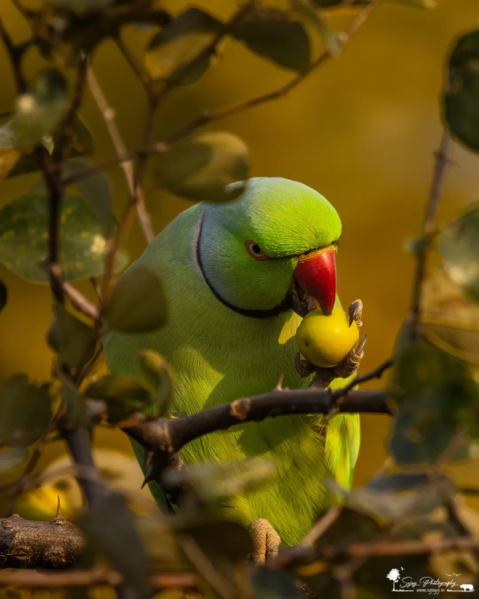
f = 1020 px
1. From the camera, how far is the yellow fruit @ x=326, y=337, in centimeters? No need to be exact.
About 33 cm.
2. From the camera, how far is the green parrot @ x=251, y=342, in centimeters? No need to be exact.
About 40 cm.
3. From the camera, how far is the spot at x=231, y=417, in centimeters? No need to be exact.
About 26 cm.
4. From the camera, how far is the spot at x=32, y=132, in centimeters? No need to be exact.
About 21 cm.
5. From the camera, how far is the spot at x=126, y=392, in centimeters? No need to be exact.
About 23 cm.
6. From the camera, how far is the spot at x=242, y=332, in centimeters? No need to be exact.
About 40 cm.
